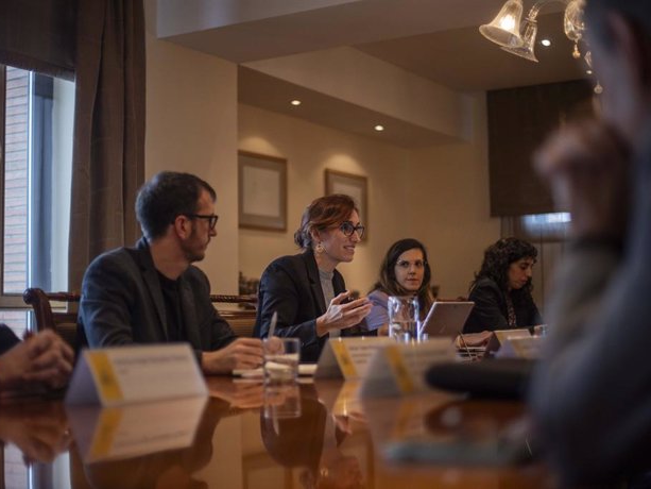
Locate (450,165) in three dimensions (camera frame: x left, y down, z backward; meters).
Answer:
(-1.26, -0.80, -9.83)

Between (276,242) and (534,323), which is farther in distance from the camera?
(276,242)

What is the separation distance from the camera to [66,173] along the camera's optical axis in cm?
529

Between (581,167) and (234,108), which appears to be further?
(234,108)

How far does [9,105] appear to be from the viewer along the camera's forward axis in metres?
5.12

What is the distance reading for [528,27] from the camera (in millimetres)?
3893

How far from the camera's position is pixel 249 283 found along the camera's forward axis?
7364 mm

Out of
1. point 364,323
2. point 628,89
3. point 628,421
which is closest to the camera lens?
point 628,421

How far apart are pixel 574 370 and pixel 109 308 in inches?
77.3

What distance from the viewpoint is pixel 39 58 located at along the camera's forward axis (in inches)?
194

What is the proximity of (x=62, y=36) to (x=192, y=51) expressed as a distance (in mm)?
1034

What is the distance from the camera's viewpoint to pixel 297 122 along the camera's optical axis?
8.36m

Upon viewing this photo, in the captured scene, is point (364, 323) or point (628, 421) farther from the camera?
point (364, 323)

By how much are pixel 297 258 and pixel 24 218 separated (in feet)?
6.56

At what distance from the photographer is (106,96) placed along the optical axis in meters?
5.12

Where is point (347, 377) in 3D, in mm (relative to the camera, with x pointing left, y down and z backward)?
(-46, 277, -2024)

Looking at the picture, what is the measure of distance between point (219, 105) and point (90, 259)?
1561mm

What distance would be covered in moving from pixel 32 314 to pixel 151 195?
8.28ft

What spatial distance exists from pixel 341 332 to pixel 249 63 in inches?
121

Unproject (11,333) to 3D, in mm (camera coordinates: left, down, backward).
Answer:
(726, 205, -2248)

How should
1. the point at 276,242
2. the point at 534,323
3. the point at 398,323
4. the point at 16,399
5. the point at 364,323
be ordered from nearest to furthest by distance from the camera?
the point at 16,399 < the point at 398,323 < the point at 364,323 < the point at 534,323 < the point at 276,242

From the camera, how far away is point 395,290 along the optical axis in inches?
195

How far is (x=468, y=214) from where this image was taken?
31.8 ft
